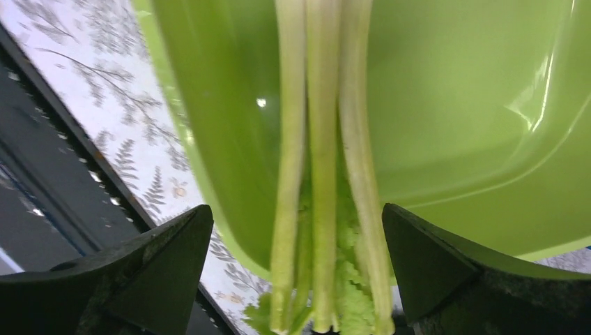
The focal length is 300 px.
Relative to the camera, pixel 482,161 sits at a depth of 25.0 cm.
Relative to the camera, pixel 336,56 sits at a depth of 16.7 cm.
Relative to the camera, pixel 456,22 sits at a depth of 20.8 cm.
